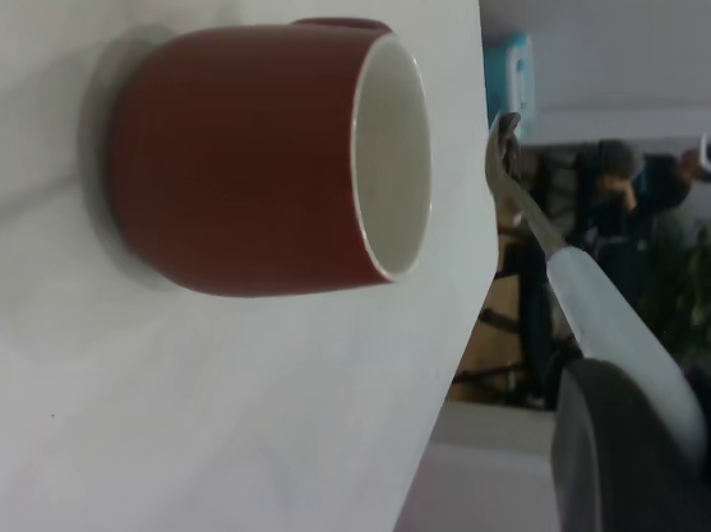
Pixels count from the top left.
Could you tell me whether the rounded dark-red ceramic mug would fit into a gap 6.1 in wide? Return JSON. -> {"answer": true}
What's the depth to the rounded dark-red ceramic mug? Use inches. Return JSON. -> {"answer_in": 8.7}
